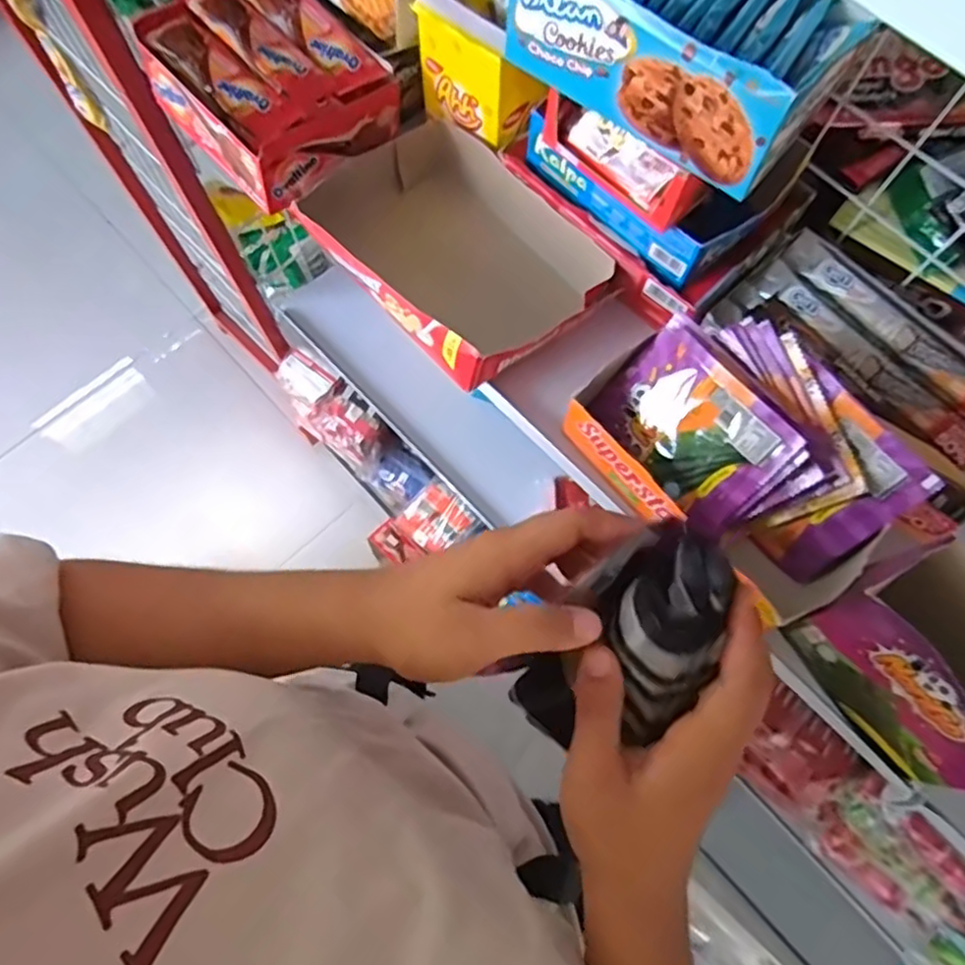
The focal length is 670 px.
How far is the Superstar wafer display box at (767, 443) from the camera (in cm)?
48.7
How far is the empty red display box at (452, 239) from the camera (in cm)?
54.5
